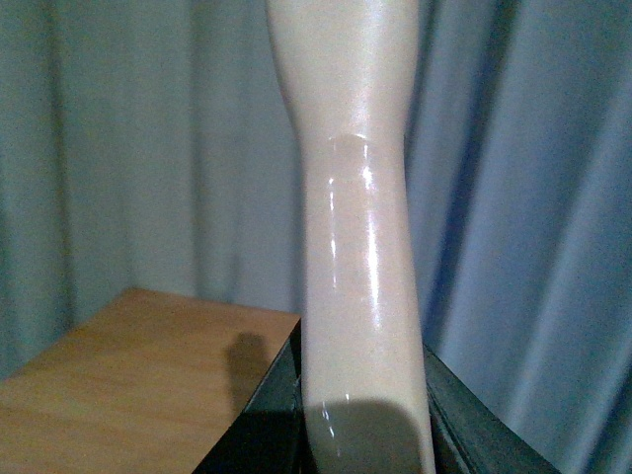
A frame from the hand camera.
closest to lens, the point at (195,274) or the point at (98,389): the point at (98,389)
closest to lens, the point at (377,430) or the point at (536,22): the point at (377,430)
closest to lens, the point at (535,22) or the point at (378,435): the point at (378,435)
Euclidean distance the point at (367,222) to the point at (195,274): 65.6 centimeters
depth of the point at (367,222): 7.7 centimeters
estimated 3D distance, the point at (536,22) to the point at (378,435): 57.5 centimeters
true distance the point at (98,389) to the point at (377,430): 52.7 centimeters
